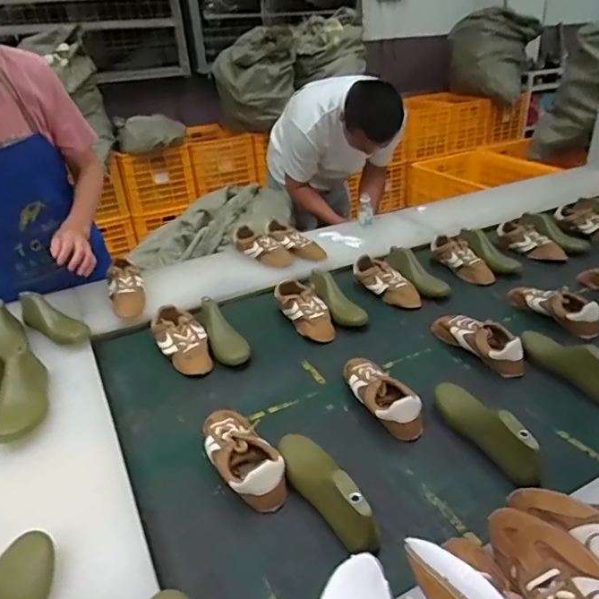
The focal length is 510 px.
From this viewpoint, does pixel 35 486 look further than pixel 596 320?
No

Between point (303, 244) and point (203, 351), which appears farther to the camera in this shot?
point (303, 244)

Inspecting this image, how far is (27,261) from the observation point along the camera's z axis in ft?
4.071

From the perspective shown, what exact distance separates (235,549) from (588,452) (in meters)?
0.570

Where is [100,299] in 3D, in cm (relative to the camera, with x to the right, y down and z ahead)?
(-48.1, 0.1, 124.3)

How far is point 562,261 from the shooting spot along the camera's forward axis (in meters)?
1.443

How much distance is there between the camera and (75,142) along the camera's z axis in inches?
48.16

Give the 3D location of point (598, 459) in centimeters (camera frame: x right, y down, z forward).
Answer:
(47.4, 25.4, 77.9)

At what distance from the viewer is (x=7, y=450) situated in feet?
2.618

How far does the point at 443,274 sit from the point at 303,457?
79.0 cm

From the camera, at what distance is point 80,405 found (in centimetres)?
90.2

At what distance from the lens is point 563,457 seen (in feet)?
2.623

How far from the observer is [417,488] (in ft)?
2.446

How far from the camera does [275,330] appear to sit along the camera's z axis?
1148mm

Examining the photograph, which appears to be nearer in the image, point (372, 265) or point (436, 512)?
point (436, 512)

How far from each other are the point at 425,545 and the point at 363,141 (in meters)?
1.250

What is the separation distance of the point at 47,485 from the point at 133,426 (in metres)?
0.198

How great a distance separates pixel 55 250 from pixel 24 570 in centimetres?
71.2

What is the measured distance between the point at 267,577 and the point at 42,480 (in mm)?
366

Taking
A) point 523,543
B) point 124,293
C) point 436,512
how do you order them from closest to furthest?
point 523,543 < point 436,512 < point 124,293

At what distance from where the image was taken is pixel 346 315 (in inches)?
45.53

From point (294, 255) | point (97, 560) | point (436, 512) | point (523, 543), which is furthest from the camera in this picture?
point (294, 255)

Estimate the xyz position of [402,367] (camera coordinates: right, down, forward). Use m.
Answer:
(0.214, 0.141, 1.038)
